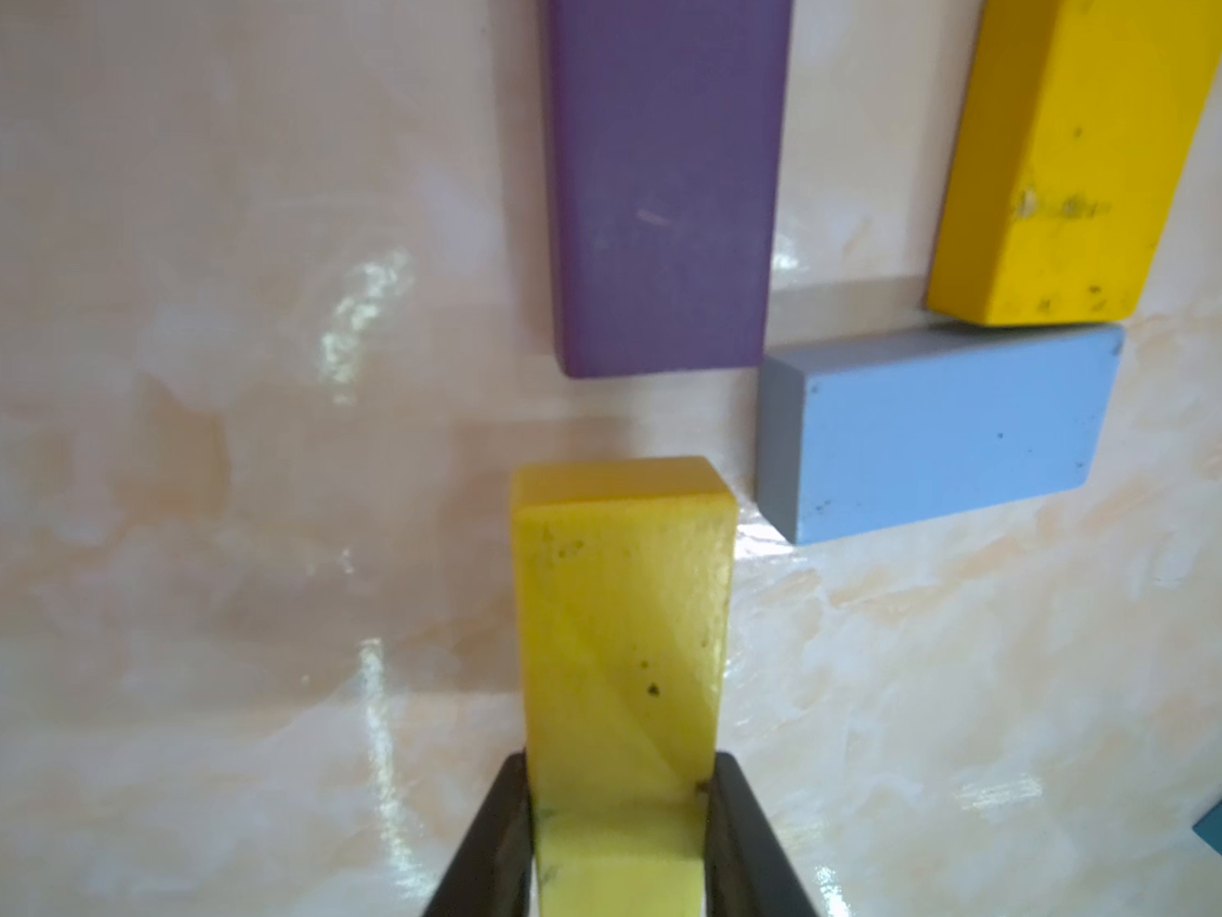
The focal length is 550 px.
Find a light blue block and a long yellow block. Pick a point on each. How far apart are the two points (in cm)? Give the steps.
Light blue block: at (952, 419), depth ~ 9.0 cm
Long yellow block: at (1094, 68), depth ~ 7.5 cm
Offset across the image ~ 4.5 cm
Depth offset = 9.0 - 7.5 = 1.5 cm
Total distance = sqrt(offset across the image**2 + depth offset**2) = sqrt(4.5**2 + 1.5**2) = 4.7 cm
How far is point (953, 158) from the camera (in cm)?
8.9
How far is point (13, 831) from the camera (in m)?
0.096
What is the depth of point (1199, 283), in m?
0.110
